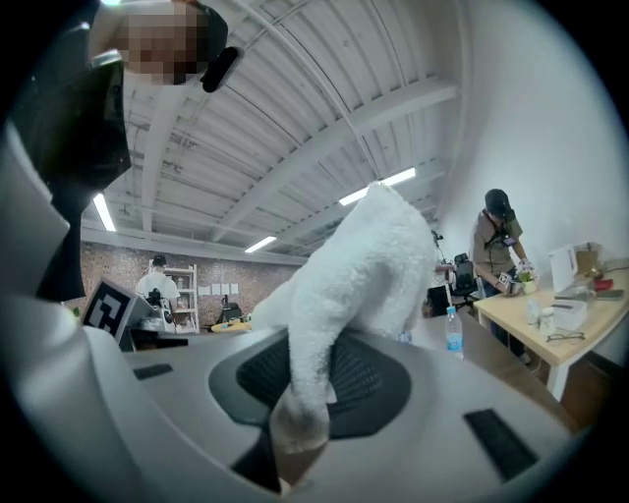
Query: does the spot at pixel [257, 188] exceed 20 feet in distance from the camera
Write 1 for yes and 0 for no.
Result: 0
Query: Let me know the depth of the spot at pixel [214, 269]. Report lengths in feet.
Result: Around 12.4 feet.
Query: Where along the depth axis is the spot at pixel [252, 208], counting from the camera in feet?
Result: Around 8.5 feet.
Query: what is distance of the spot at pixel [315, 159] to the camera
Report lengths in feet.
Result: Around 5.9 feet.
